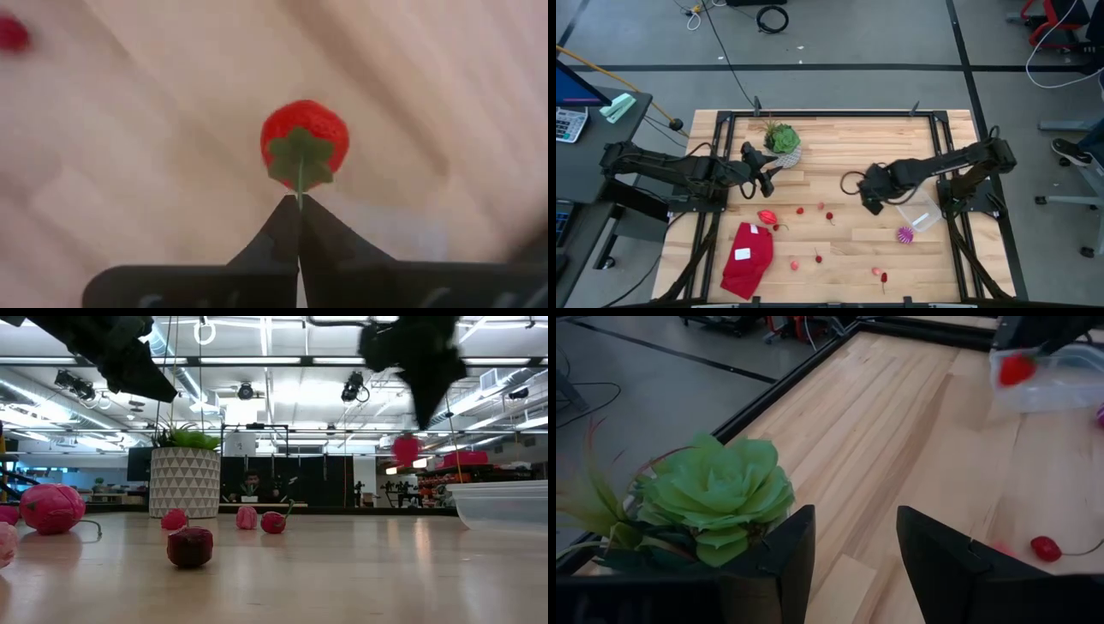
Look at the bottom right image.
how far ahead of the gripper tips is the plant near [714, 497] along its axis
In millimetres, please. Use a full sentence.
Depth-wise, along the approach, the plant near [714, 497] lies in front of the fingers by 56 mm.
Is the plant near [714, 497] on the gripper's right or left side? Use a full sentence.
In the photo, the plant near [714, 497] is found to the left of the gripper.
